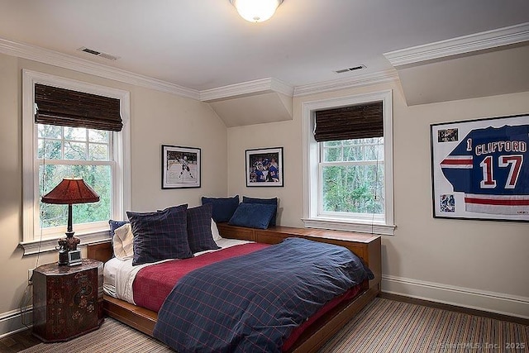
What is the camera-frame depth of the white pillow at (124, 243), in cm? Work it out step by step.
Edges: (125, 223), (125, 259)
Real span across the line of sight ≈ 35.7 cm
Apparent span = 259 - 223 = 36 px
Focal length ≈ 350 px
Depth = focal length * real span / apparent span = 350 * 35.7 / 36 = 347.1 cm
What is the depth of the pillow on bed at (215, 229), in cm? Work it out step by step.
Edges: (211, 218), (220, 239)
Real span across the line of sight ≈ 28.6 cm
Apparent span = sqrt((220 - 211)^2 + (239 - 218)^2) = 23 px
Depth = focal length * real span / apparent span = 350 * 28.6 / 23 = 435.2 cm
